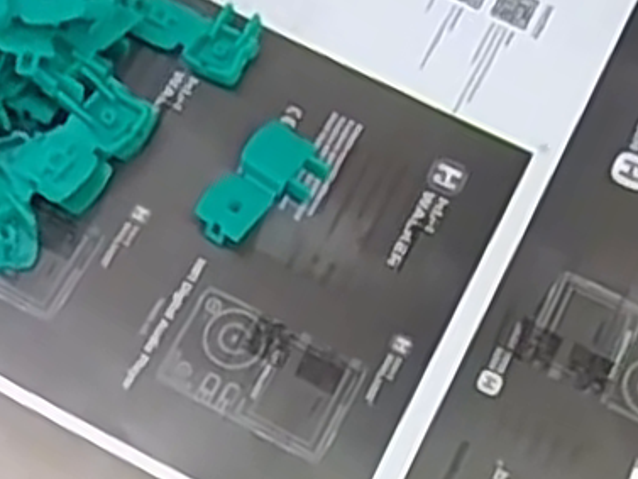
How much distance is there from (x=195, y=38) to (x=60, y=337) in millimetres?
111

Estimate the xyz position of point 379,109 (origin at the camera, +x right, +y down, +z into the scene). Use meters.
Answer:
(0.020, -0.043, 0.386)

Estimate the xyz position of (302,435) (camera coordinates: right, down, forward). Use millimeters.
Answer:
(-5, 58, 340)

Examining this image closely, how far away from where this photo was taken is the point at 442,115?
1.268ft

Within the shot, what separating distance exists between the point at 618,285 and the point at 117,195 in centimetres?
16.0

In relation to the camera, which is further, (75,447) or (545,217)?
(545,217)

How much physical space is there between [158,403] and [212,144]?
88mm

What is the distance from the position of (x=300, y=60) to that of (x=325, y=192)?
0.049m

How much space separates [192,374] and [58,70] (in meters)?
0.103

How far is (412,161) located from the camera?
14.92 inches

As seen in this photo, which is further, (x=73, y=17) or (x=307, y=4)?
(x=307, y=4)

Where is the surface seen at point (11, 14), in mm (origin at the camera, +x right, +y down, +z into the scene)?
(-94, -69, 352)

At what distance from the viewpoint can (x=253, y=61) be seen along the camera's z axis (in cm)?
38.6

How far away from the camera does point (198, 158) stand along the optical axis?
0.373 meters

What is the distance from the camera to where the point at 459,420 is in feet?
1.133

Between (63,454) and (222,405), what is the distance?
0.159ft

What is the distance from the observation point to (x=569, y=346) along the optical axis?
14.07 inches

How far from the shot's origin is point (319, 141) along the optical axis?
378 mm

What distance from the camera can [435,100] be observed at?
389 mm

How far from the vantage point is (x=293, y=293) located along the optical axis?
356 millimetres
